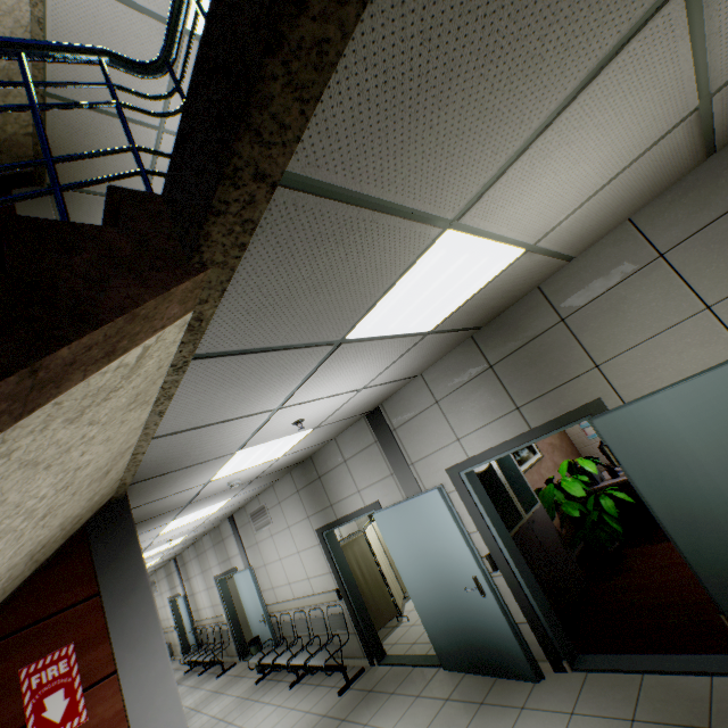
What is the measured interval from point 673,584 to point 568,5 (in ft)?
17.8

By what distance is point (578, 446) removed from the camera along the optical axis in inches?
310

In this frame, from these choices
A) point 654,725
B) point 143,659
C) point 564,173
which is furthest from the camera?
point 654,725

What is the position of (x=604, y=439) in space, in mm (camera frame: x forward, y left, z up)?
(3053, -2018, -634)

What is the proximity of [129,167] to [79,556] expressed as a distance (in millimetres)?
4075

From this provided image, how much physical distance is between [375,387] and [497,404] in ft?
4.20

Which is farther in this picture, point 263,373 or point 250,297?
point 263,373

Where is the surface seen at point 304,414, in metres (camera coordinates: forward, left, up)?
(3.58, 0.59, -0.50)

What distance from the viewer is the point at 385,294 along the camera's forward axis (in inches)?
82.0

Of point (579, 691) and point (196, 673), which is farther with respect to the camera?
point (196, 673)

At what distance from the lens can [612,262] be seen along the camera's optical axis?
2.95 metres

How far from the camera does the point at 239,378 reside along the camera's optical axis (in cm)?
216

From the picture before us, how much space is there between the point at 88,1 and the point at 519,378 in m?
4.94

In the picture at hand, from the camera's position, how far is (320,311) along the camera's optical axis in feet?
6.19

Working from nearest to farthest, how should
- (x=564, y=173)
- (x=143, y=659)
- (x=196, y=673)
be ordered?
(x=564, y=173), (x=143, y=659), (x=196, y=673)

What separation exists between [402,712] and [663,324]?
4965mm

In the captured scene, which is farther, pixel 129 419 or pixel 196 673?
pixel 196 673

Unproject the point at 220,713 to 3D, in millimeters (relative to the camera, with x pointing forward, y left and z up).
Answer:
(6891, 2724, -6621)

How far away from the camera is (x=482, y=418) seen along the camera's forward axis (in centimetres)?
391

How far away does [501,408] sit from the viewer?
12.3ft

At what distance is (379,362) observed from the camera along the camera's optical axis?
125 inches

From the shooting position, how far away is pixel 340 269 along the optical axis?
163 cm

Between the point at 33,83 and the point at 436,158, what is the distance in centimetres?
140
